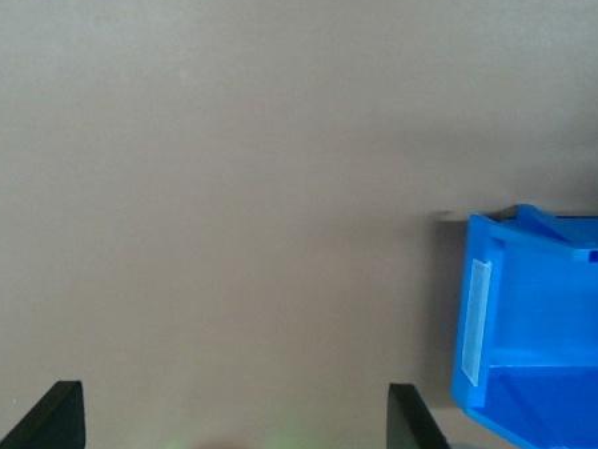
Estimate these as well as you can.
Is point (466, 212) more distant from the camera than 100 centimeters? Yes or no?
no
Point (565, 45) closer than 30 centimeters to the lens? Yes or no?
no
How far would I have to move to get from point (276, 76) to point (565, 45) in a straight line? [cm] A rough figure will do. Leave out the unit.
32
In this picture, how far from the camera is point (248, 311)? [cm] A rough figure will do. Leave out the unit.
67
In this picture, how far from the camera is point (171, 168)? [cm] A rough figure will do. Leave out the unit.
61
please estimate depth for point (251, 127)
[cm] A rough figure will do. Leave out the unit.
60
